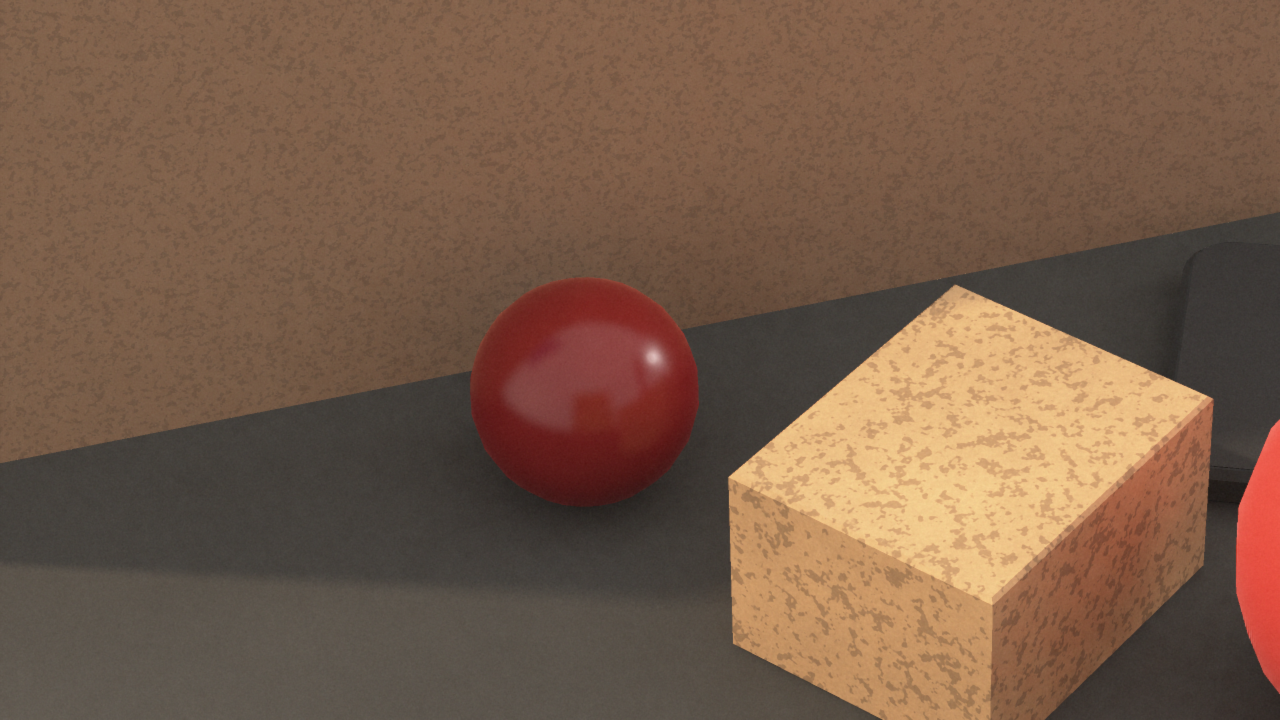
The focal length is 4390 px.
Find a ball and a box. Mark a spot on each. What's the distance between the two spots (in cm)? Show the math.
Ball: at (584, 391), depth ≈ 79.8 cm
Box: at (969, 518), depth ≈ 75.8 cm
Difference across the image ≈ 7.0 cm
Depth difference = 79.8 − 75.8 = 4.0 cm
Straight-line distance = √(difference across the image² + depth difference²) = √(7.0² + 4.0²) = 8.1 cm
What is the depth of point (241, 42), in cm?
79.9
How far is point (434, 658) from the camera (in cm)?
79.5
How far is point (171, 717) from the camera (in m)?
0.785
